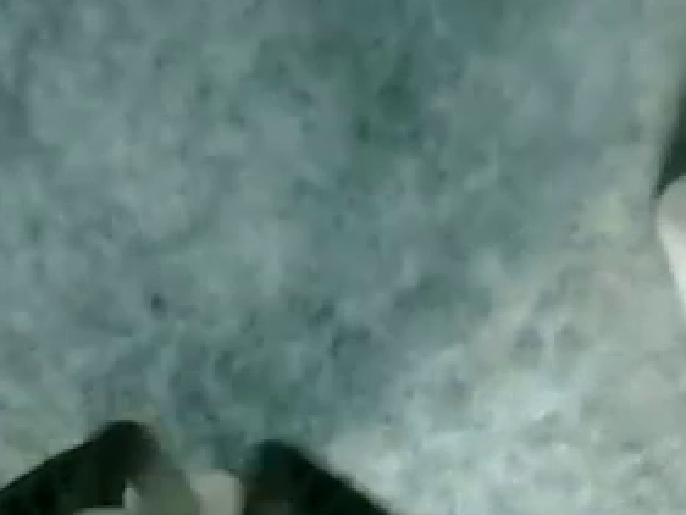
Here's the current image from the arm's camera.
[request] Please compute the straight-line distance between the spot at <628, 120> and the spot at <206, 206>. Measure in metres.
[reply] 0.043 m
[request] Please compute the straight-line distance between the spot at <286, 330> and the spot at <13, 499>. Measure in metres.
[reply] 0.033 m
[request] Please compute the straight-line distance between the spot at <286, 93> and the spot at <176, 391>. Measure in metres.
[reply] 0.035 m
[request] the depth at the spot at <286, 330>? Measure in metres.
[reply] 0.118 m
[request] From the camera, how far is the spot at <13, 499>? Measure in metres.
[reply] 0.106 m
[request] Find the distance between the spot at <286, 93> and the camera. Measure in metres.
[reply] 0.109 m
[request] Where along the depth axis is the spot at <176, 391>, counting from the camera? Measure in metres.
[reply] 0.119 m
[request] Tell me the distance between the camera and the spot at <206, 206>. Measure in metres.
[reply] 0.112 m
